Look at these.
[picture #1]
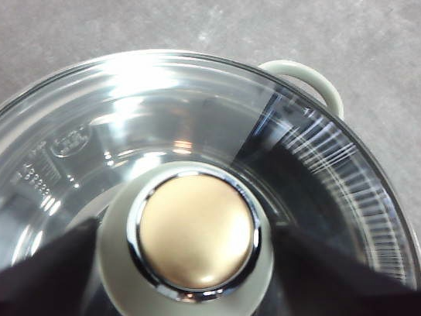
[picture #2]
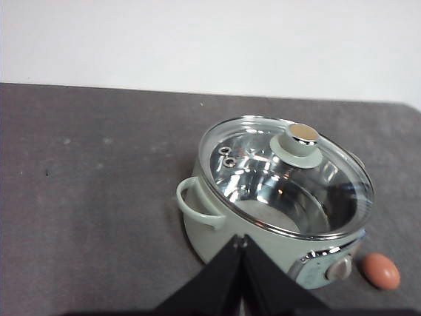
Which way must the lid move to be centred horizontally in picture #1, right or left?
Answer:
right
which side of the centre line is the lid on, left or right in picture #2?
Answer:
right
